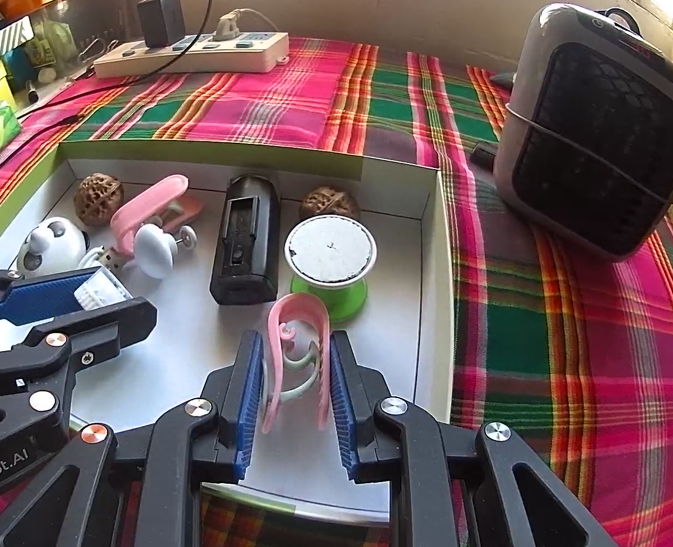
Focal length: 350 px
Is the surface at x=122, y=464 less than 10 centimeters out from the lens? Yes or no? Yes.
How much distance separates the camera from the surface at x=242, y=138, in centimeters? 22.3
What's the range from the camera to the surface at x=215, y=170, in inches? 6.8
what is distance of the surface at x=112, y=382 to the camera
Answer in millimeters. 119
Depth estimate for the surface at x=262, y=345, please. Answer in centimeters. 11.2
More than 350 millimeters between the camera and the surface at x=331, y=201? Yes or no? No.
